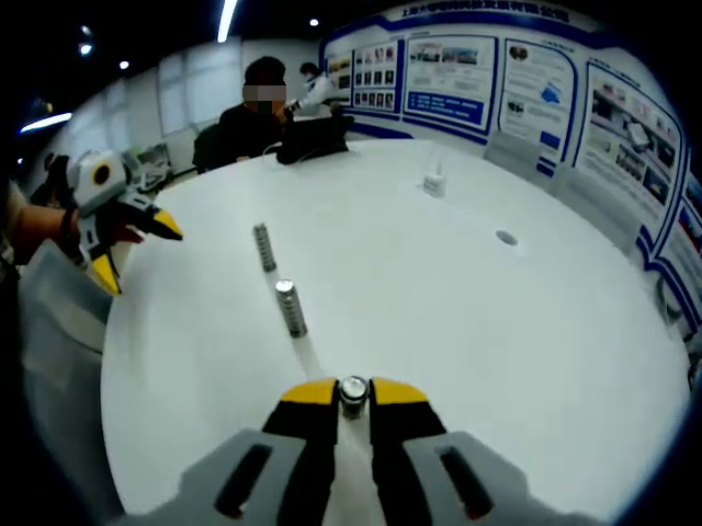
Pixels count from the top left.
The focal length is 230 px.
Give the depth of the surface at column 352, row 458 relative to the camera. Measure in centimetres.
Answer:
approx. 11.5cm
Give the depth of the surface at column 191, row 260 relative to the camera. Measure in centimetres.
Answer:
approx. 25.6cm
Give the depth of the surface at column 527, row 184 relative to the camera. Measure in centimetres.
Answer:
approx. 61.7cm
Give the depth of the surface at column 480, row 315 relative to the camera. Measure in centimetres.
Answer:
approx. 20.6cm
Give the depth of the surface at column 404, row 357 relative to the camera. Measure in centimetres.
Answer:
approx. 17.4cm
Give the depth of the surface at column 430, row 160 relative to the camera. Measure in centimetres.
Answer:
approx. 64.2cm
